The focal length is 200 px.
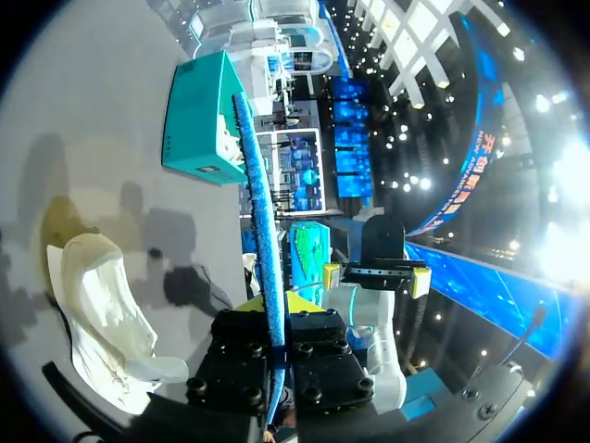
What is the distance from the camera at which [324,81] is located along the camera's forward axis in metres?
5.771

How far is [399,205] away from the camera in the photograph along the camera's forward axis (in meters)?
5.239

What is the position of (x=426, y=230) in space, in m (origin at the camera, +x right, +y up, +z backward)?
(3.443, -0.230, -4.295)

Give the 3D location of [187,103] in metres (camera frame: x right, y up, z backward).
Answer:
(-0.238, 0.265, -0.331)

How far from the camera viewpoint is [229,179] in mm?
613

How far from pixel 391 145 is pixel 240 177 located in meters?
6.222

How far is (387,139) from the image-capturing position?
551.5 cm

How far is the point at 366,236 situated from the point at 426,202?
5.226 metres

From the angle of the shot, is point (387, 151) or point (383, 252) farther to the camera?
point (387, 151)

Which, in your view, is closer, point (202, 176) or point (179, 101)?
point (179, 101)

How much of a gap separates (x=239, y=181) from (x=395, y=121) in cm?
628.8

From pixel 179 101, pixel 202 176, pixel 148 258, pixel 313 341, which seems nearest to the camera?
pixel 313 341

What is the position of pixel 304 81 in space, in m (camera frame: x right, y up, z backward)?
(0.378, 5.058, -5.761)

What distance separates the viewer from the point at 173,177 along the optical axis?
0.394 m

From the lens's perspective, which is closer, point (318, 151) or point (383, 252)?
point (383, 252)

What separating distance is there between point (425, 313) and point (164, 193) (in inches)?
230.04

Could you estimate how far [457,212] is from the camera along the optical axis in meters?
3.365

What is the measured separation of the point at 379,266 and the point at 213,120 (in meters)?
0.396

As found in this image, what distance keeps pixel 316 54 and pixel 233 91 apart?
18.594ft

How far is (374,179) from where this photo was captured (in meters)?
6.189

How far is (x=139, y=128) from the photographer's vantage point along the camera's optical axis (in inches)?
9.90

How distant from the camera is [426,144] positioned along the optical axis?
159.17 inches

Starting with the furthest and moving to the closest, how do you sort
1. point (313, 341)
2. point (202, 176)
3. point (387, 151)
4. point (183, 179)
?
point (387, 151) → point (202, 176) → point (183, 179) → point (313, 341)
